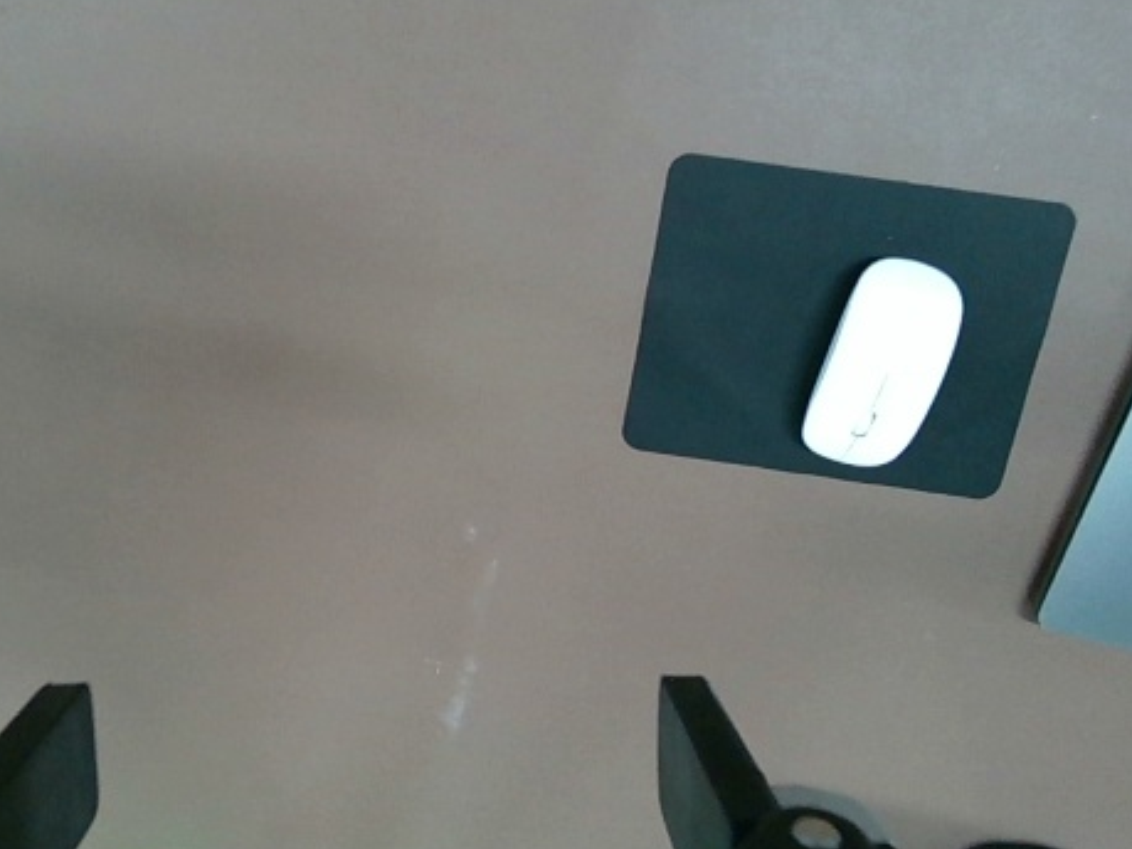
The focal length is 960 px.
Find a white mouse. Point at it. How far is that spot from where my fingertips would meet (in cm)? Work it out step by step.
Where the fingertips would meet: pixel (381, 698), depth ≈ 16.4 cm
White mouse: pixel (891, 349), depth ≈ 48.2 cm
Forward = object depth - fingertip depth = 48.2 - 16.4 = 31.8 cm
Right of the fingertips ≈ 23.8 cm
Down from the fingertips ≈ -5.6 cm
Straight-line distance = √(forward² + right² + down²) = √(31.8² + 23.8² + (-5.6)²) = 40.1 cm
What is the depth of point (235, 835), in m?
0.62
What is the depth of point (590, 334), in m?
0.52
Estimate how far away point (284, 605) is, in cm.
57.4
